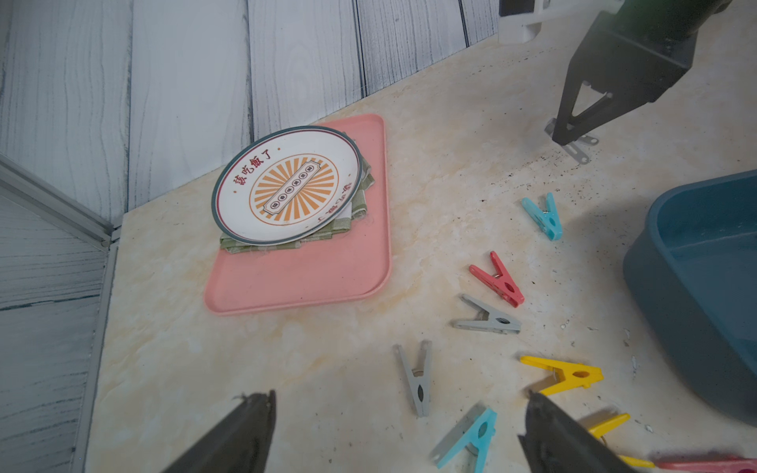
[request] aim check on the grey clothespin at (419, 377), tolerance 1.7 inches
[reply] No
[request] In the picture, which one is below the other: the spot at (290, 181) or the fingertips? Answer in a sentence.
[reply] In the picture, the fingertips are below the spot at (290, 181).
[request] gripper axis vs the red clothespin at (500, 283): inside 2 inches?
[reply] No
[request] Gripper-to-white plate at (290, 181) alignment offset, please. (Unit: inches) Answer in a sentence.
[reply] That's 5.2 inches to the left and 0.1 inches up.
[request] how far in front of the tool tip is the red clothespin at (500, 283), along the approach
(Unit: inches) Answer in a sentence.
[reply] That'd be 5.7 inches.
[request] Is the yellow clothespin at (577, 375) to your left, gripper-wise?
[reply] No
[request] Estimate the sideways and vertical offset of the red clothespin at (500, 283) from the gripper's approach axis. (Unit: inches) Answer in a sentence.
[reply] To center the red clothespin at (500, 283) on the tool axis, the gripper moves 4.2 inches to the right and 2.0 inches down.
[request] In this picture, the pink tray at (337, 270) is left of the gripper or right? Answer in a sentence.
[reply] The answer is left.
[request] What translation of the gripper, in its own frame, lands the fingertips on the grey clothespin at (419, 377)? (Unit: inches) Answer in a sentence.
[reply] Using the gripper's own axes, the move from the fingertips to the grey clothespin at (419, 377) is 1.0 inches to the right, 3.9 inches down and 3.5 inches forward.
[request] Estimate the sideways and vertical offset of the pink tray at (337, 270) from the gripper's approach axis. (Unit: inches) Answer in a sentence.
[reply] To line the gripper up with the pink tray at (337, 270) in its own frame, it should move 2.1 inches to the left and 2.6 inches down.
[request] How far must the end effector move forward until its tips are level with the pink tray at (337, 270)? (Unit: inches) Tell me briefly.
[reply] Roughly 7.5 inches.
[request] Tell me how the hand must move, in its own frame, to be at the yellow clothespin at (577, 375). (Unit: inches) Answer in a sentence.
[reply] In the end effector's own frame, reaching the yellow clothespin at (577, 375) takes a move of 5.8 inches to the right, 3.5 inches down and 3.2 inches forward.
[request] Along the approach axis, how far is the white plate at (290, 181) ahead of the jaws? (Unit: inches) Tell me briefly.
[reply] 11.8 inches in the pointing direction.
